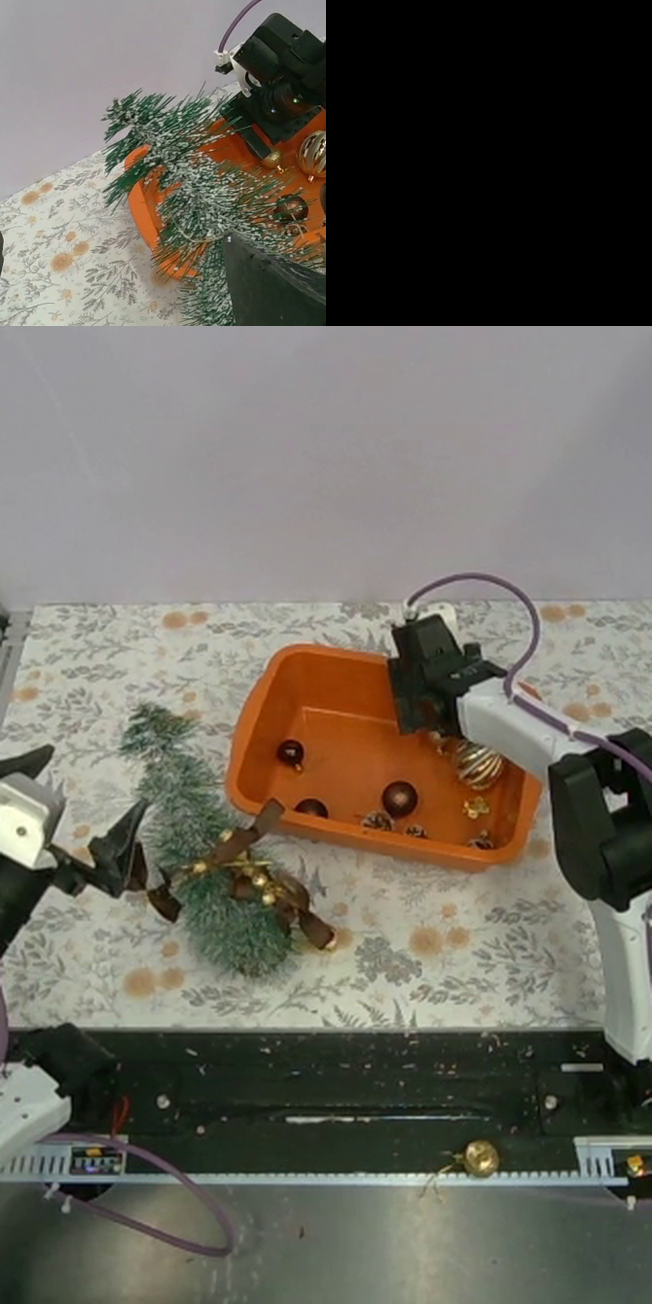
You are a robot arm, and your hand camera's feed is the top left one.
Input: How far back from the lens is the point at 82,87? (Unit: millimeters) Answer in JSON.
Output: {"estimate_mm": 751}
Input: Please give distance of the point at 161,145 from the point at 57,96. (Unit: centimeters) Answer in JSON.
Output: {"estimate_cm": 60.8}
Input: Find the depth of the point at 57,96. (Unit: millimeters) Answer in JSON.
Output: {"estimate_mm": 735}
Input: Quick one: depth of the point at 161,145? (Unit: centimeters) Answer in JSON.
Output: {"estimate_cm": 17.6}
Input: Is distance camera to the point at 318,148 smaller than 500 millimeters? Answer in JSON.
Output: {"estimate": false}
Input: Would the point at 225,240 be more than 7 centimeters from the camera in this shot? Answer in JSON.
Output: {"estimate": true}
